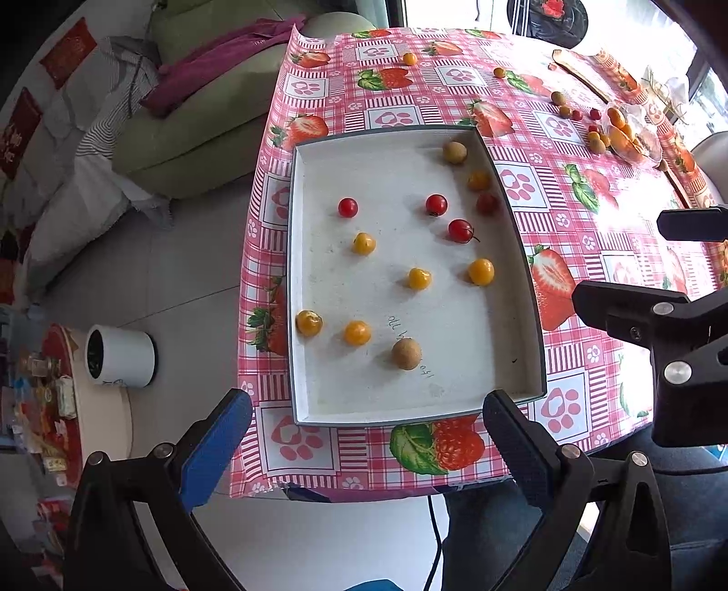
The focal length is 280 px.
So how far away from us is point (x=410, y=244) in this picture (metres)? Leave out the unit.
0.264
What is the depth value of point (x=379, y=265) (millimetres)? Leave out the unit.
263
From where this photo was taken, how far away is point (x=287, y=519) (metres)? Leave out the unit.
0.734
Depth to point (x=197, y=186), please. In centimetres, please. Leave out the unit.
84.8
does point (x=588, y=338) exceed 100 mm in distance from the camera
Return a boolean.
true
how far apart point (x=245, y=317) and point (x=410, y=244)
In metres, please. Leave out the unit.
0.168
